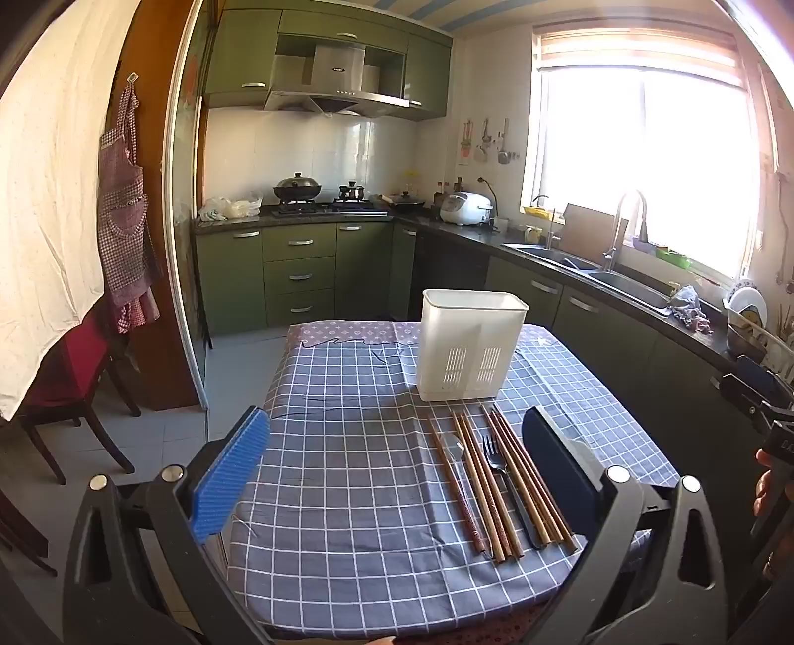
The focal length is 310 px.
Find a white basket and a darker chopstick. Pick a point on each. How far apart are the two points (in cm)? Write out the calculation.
White basket: pixel (470, 332), depth ≈ 39.5 cm
Darker chopstick: pixel (434, 430), depth ≈ 39.0 cm
Offset in the image plane ≈ 13.9 cm
Depth offset = 39.5 − 39.0 = 0.5 cm
Straight-line distance = √(offset in the image plane² + depth offset²) = √(13.9² + 0.5²) = 13.9 cm
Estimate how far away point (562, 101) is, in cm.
128.3
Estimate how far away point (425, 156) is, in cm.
225.3
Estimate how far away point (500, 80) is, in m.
1.501
